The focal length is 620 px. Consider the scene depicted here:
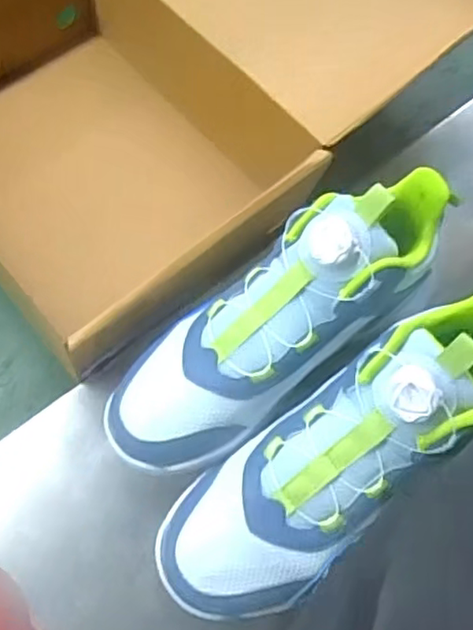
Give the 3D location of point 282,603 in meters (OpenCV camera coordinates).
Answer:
(0.027, 0.175, 0.411)

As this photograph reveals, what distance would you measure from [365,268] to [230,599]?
0.704ft

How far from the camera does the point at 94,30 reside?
2.029 ft

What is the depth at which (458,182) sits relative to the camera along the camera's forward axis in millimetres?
609

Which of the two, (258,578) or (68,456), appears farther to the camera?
(68,456)

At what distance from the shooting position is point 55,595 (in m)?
0.430

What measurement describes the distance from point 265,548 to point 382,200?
220mm

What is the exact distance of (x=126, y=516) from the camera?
444 mm

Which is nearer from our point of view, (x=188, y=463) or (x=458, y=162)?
(x=188, y=463)

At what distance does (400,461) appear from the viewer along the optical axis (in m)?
0.388

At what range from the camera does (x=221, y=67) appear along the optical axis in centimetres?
50.9

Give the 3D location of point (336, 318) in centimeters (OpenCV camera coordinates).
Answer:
(6.2, 0.1, 40.3)

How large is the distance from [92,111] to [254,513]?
414mm

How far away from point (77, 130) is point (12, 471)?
1.074 feet

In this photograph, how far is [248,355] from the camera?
401 mm

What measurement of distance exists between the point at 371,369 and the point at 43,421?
0.795 feet

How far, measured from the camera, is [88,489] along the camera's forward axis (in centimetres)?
45.1

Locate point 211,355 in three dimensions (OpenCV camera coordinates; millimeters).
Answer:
(-17, 26, 408)

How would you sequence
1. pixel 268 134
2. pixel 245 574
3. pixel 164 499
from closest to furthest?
pixel 245 574 < pixel 164 499 < pixel 268 134

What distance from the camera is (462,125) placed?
0.617 m

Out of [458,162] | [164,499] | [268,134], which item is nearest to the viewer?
[164,499]

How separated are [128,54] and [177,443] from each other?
410 mm
